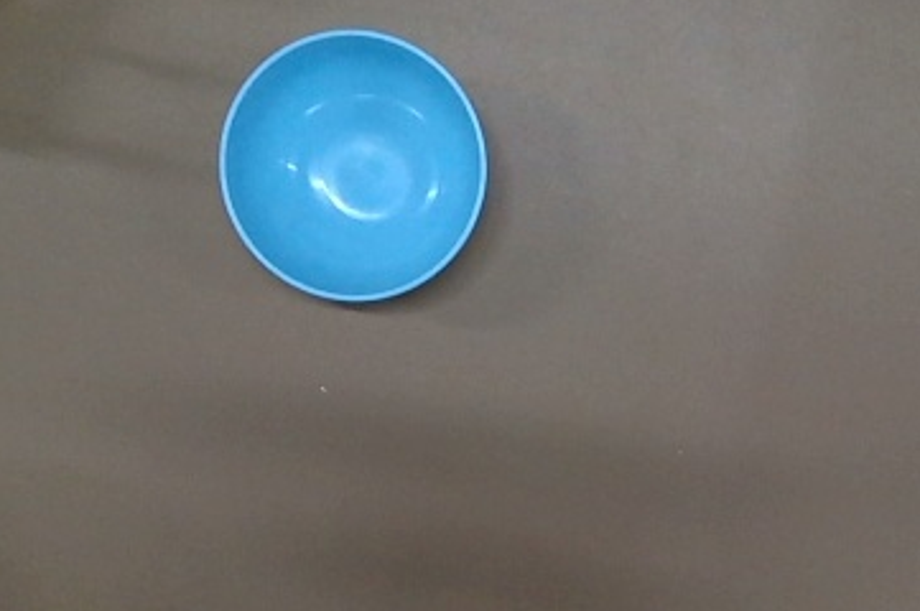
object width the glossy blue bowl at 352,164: 13.8 centimeters.
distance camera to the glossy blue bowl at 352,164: 53.5 centimeters.
